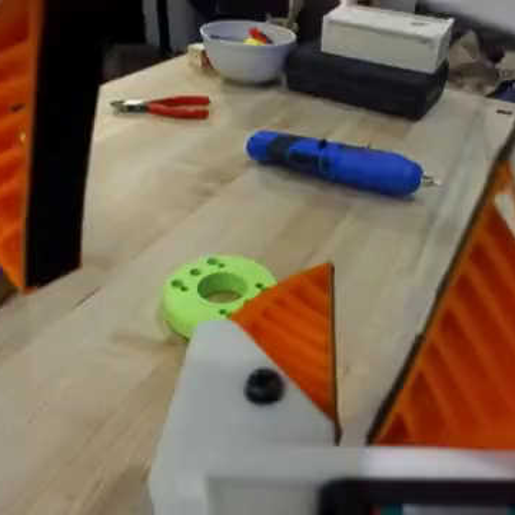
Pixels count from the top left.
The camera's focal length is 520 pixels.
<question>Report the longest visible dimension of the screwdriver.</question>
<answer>~20.7cm</answer>
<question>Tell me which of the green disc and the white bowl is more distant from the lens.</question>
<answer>the white bowl</answer>
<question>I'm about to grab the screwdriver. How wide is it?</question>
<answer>~4.4cm</answer>
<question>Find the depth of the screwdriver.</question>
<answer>~57.9cm</answer>
